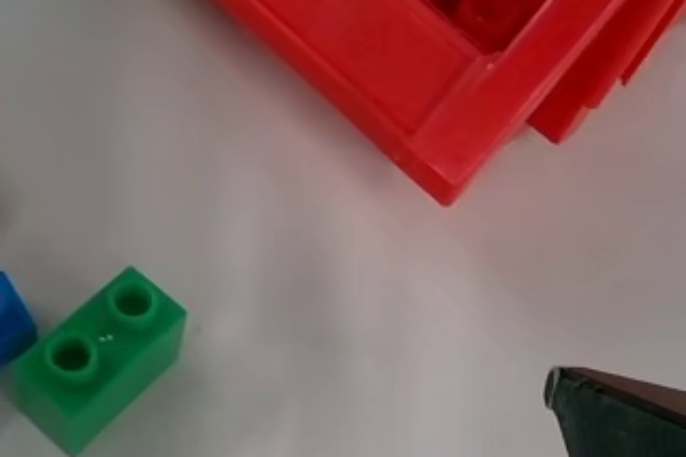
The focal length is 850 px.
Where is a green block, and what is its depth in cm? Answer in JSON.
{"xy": [78, 379], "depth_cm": 15.6}
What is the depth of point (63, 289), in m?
0.20
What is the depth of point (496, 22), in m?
0.21
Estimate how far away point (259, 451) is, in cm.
18.0
